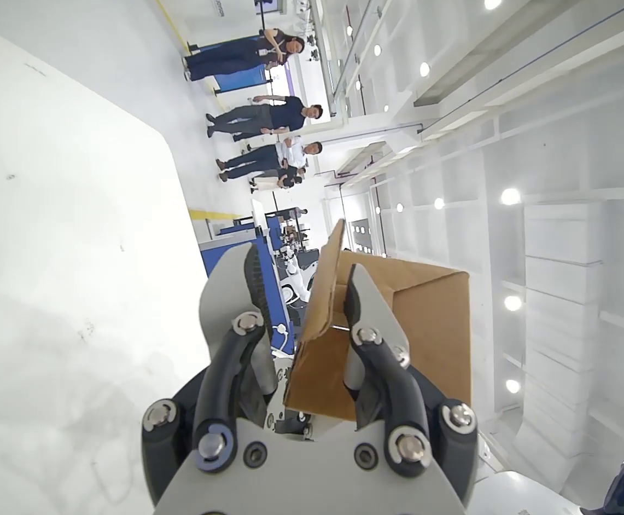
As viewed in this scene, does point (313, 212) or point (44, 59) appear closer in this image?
point (44, 59)

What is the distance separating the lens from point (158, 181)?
0.52m

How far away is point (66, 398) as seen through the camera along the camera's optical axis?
8.84 inches

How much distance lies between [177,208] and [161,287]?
8.46 inches

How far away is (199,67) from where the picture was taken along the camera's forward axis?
3319 millimetres

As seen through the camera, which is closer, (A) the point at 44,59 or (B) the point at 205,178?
(A) the point at 44,59

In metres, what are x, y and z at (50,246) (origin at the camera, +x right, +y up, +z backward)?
(-0.268, 0.013, -0.251)

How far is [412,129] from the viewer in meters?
4.68

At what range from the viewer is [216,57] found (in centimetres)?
331.5

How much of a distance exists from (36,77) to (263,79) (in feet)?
18.69

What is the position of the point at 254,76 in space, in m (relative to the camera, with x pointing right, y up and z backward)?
(-1.058, 3.292, -4.823)

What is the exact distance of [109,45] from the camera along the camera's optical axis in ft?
5.40

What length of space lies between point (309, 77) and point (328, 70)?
515 mm

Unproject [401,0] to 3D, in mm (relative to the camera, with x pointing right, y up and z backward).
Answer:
(1404, 4035, -4049)

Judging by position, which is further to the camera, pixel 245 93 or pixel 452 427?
pixel 245 93

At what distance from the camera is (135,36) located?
2.03m

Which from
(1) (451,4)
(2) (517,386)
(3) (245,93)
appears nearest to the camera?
(1) (451,4)

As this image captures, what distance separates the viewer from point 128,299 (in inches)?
13.92

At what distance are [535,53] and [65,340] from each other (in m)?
4.07

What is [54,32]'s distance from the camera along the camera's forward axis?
1149mm

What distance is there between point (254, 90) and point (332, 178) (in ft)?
8.70

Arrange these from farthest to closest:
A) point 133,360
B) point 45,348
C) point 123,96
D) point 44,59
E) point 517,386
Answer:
point 517,386
point 123,96
point 44,59
point 133,360
point 45,348

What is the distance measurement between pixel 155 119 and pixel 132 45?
1.809 ft
